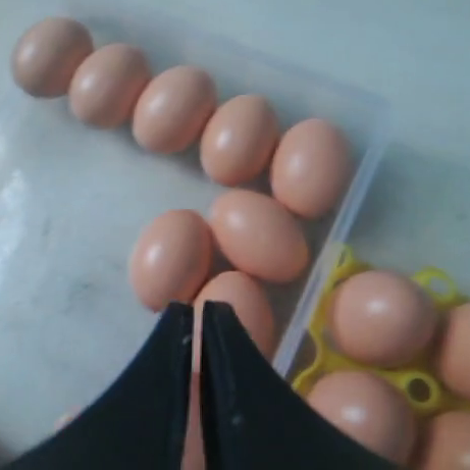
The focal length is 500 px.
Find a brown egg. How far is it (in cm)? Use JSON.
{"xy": [47, 54], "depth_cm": 29.6}
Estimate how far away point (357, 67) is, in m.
0.33
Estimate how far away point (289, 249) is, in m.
0.25
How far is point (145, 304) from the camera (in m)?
0.26
